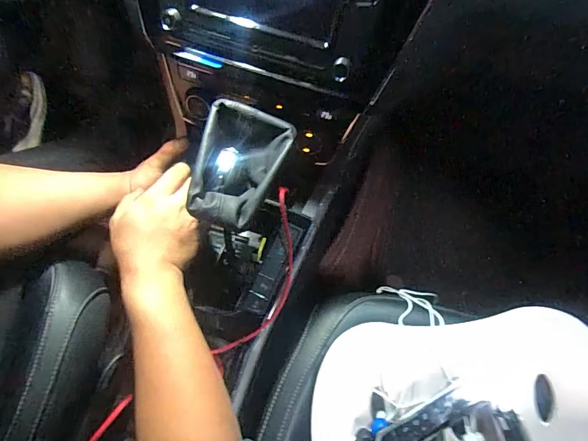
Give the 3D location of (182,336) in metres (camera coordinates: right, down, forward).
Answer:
(-0.111, 0.116, 0.381)

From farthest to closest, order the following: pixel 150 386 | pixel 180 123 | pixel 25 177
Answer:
1. pixel 180 123
2. pixel 25 177
3. pixel 150 386

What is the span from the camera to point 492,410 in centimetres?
43.9

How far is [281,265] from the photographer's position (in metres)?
0.50

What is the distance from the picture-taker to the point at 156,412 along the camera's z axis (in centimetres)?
33.4

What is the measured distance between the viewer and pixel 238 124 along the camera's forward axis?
1.346 ft

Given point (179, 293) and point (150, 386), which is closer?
point (150, 386)

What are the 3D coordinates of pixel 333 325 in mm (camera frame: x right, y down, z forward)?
(49, 131, 483)

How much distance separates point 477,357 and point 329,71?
0.36 m

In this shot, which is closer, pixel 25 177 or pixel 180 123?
pixel 25 177

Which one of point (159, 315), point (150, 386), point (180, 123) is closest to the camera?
point (150, 386)

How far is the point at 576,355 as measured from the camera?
43.5 centimetres

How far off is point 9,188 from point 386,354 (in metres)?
0.46

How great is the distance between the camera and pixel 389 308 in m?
0.49

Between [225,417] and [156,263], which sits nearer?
[225,417]

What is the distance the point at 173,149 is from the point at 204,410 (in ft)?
1.06

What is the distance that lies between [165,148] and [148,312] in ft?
0.75

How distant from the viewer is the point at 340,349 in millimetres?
459

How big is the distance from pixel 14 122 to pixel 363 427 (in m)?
0.90

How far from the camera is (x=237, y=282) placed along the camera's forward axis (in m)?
0.54

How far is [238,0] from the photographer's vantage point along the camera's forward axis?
359mm

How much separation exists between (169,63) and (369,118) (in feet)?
0.78

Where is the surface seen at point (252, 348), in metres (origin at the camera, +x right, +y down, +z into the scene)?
(-0.052, 0.157, 0.475)
